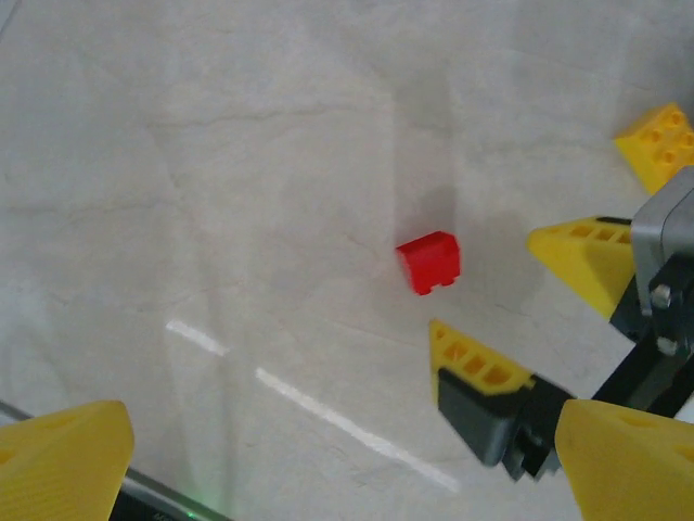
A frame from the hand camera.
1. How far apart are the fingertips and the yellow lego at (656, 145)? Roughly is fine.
around 27 centimeters
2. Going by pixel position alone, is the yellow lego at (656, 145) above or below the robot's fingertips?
above
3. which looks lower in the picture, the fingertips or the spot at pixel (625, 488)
the spot at pixel (625, 488)
